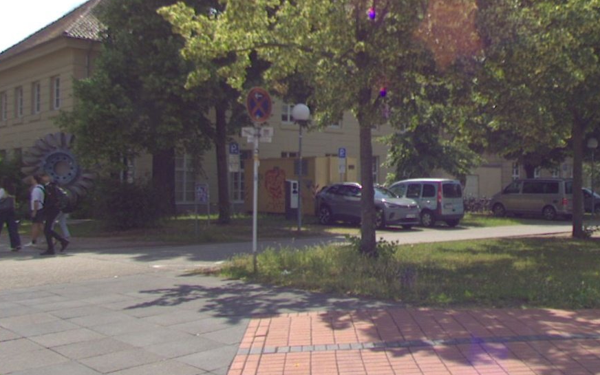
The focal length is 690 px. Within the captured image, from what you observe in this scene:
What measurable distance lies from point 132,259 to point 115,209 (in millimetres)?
6289

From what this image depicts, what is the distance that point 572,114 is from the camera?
1610 centimetres

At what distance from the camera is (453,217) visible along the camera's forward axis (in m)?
25.7

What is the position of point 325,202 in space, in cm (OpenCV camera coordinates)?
(102, 55, 2631)

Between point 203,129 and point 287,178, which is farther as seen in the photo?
point 287,178

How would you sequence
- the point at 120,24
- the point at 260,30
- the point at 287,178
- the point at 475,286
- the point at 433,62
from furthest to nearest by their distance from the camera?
the point at 287,178, the point at 120,24, the point at 260,30, the point at 433,62, the point at 475,286

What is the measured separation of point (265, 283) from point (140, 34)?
1566 cm

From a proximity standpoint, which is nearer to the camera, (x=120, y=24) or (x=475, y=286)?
(x=475, y=286)

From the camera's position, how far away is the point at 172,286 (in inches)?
401

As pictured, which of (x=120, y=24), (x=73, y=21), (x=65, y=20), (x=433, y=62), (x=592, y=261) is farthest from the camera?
(x=65, y=20)

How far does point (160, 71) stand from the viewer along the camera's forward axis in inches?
831

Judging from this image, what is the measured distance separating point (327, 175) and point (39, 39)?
18554 millimetres

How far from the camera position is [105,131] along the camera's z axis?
2092 centimetres

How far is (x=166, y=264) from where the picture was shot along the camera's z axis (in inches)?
537

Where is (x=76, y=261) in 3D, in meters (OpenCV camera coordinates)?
(-4.61, 1.50, 15.17)

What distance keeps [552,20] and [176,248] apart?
12221 millimetres

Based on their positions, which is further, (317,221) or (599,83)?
(317,221)

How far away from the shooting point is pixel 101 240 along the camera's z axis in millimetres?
20970

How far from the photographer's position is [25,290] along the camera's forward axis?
10.4 m

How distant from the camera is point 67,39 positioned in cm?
3118

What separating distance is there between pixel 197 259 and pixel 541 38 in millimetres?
8747

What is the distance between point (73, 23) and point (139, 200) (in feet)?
54.4

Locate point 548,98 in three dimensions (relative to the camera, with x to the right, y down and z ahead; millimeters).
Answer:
(5066, -1756, 13399)
